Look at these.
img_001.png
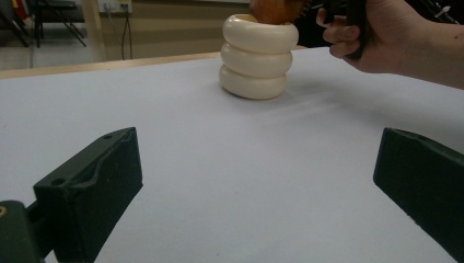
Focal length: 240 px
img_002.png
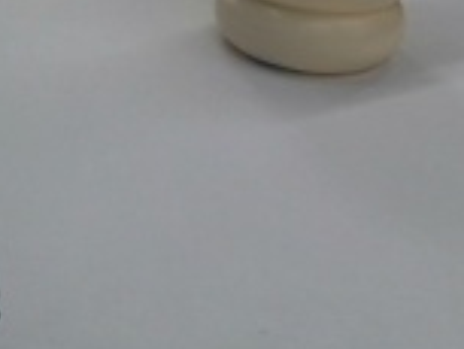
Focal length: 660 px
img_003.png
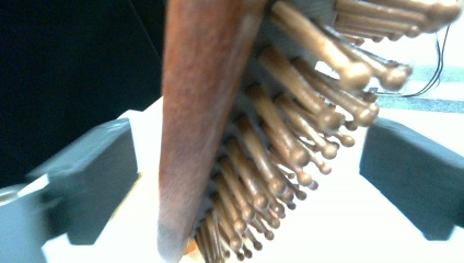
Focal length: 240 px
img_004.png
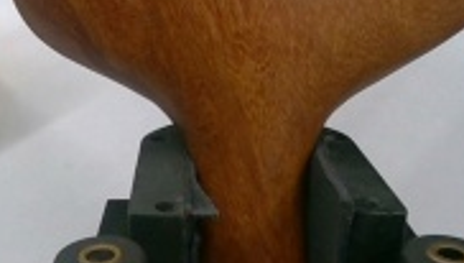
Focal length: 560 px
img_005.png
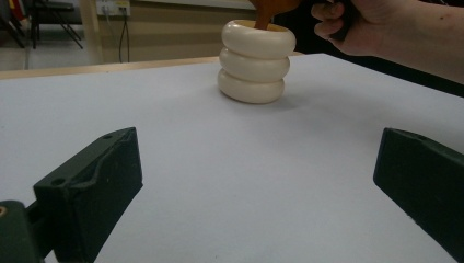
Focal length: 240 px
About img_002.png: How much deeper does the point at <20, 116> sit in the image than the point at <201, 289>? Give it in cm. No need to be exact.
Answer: 8 centimetres
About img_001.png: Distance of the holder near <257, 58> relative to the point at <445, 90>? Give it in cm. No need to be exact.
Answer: 43 centimetres
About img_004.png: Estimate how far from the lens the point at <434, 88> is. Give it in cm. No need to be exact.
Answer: 28 centimetres
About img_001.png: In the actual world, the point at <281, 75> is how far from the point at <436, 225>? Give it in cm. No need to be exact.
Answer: 28 centimetres
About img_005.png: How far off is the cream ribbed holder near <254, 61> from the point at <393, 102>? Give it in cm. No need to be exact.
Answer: 29 centimetres
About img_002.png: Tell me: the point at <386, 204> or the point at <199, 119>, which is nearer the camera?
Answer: The point at <386, 204>
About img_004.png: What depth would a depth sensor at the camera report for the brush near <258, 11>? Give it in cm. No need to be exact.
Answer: 8 centimetres
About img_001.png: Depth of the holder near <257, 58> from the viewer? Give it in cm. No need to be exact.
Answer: 31 centimetres
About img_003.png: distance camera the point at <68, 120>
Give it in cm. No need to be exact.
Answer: 102 centimetres
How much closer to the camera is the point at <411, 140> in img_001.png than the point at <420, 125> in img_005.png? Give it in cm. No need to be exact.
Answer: 28 centimetres
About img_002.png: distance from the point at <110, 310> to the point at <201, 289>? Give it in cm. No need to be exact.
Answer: 3 centimetres
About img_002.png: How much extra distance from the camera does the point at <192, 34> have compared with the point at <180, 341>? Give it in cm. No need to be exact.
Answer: 18 centimetres
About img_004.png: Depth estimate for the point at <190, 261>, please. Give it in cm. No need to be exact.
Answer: 7 centimetres
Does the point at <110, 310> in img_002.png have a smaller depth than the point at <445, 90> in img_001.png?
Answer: Yes
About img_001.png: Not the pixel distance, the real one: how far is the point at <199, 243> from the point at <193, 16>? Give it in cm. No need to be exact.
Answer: 169 centimetres
